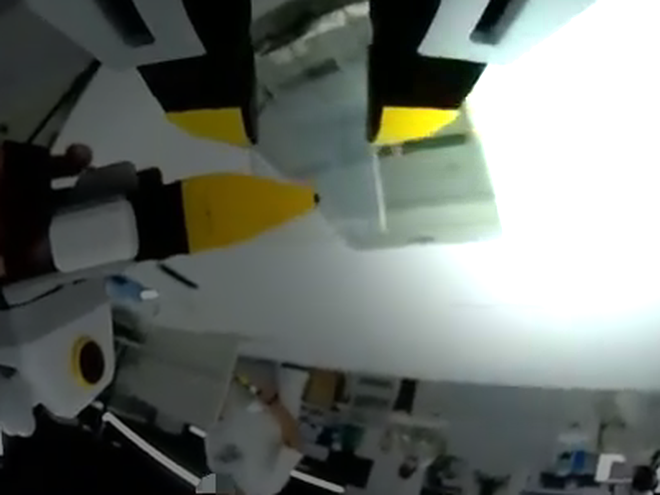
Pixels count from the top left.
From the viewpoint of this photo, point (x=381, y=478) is 419.4 cm away.
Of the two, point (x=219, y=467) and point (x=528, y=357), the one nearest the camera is point (x=528, y=357).
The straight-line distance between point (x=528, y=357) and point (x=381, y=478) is 464.7 cm.
